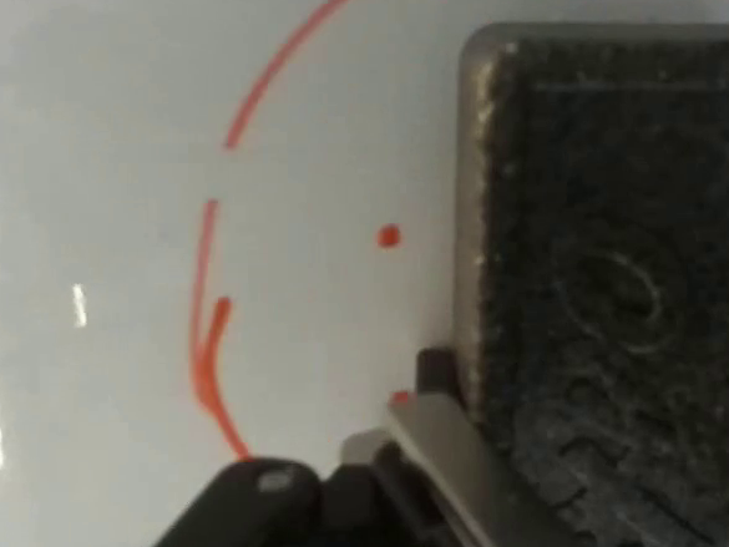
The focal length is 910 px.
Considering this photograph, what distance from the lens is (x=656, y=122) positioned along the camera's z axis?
0.405 ft

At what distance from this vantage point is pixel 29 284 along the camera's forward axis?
0.516 ft

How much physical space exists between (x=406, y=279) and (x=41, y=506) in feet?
0.249

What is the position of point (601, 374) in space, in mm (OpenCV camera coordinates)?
(35, 15, 133)

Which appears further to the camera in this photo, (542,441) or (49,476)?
(49,476)

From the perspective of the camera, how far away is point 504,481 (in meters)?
0.108

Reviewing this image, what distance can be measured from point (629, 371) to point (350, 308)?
5.2 cm

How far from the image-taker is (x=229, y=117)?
154 millimetres

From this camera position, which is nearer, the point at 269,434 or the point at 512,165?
the point at 512,165

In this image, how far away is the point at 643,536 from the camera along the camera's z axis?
13.8 cm

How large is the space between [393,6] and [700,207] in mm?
61

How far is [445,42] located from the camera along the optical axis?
15.5 centimetres

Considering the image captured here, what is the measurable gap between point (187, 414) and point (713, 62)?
105mm

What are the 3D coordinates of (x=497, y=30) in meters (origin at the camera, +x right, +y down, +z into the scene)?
(0.019, -0.035, 0.131)

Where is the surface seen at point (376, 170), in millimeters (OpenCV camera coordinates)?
(2, -18, 159)

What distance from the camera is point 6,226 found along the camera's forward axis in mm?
155

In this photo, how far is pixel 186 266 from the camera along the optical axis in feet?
0.521

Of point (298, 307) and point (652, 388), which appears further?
point (298, 307)

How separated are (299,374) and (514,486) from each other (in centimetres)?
6.6

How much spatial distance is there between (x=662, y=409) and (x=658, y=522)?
1.9cm

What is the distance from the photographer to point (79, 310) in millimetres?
159
